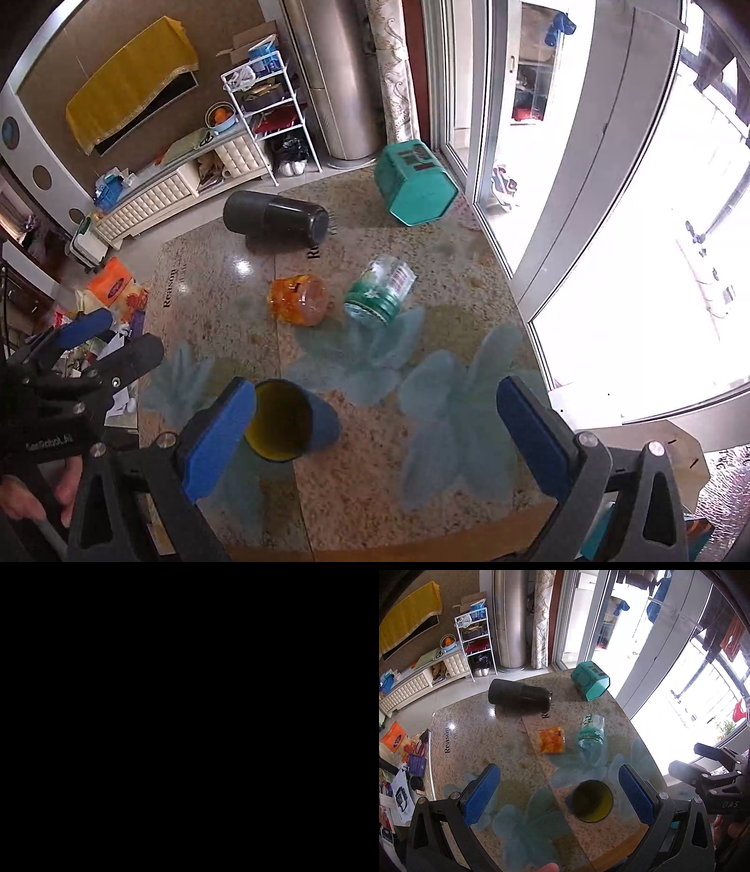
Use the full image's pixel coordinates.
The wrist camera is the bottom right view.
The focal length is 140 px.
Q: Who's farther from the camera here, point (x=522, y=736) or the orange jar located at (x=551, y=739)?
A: point (x=522, y=736)
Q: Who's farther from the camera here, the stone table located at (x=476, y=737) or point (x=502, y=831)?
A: stone table located at (x=476, y=737)
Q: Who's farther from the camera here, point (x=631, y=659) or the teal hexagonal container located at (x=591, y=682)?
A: point (x=631, y=659)
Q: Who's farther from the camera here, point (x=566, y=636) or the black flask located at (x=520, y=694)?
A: point (x=566, y=636)
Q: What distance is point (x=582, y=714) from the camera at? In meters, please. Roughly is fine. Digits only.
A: 0.44
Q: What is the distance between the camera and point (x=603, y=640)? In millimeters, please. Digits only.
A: 1705
